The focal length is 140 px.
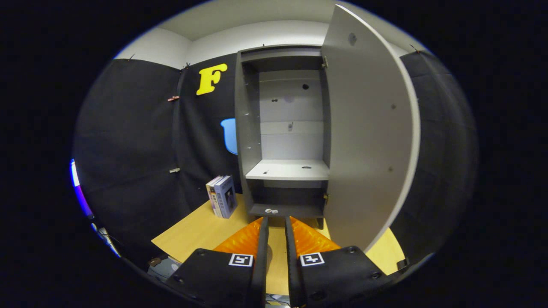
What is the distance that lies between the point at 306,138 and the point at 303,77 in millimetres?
395

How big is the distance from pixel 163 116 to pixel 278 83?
0.903 meters

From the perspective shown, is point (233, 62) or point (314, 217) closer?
point (314, 217)

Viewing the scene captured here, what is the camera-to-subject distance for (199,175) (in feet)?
3.245

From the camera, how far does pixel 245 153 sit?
0.542m

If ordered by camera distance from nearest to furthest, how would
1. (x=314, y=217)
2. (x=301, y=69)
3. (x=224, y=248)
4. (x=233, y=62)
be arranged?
(x=224, y=248) < (x=314, y=217) < (x=301, y=69) < (x=233, y=62)

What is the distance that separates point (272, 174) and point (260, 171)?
71 mm

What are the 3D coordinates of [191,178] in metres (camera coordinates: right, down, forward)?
(-0.698, 0.178, 0.987)

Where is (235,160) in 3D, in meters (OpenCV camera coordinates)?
(-0.302, 0.005, 0.961)

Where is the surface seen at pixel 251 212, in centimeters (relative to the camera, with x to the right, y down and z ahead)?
(-11.4, 26.2, 56.0)

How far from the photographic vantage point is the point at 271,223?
0.644m

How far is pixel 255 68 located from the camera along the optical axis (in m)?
0.555

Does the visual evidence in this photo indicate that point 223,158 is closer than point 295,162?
No

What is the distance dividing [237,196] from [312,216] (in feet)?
1.987

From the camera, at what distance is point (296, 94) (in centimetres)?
67.7

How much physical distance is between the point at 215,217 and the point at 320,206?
1.872 ft

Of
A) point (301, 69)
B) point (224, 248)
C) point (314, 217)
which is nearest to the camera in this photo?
point (224, 248)

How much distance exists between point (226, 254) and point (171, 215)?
1.225m

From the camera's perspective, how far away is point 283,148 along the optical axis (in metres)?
0.770

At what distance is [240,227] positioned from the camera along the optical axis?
602mm

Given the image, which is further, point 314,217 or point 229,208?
point 229,208

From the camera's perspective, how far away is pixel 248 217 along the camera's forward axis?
699mm

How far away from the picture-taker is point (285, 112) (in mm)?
714
